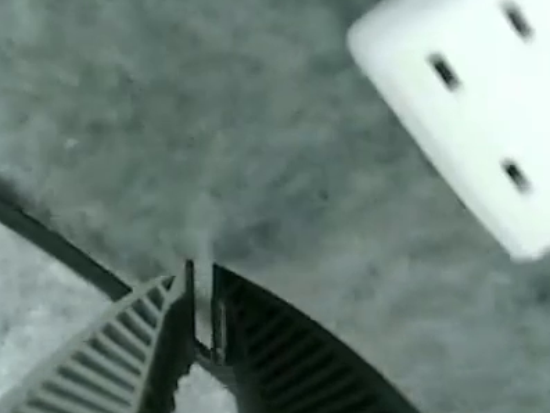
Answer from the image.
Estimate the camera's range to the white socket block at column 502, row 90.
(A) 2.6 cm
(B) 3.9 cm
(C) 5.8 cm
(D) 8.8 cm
D
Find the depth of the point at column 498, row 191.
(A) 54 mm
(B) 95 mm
B
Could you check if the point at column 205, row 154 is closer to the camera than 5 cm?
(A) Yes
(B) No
B
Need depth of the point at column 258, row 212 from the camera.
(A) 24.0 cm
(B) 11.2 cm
B
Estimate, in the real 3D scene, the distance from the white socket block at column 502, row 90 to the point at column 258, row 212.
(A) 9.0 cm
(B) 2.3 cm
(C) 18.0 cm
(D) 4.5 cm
D
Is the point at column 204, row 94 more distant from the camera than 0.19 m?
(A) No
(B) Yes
A
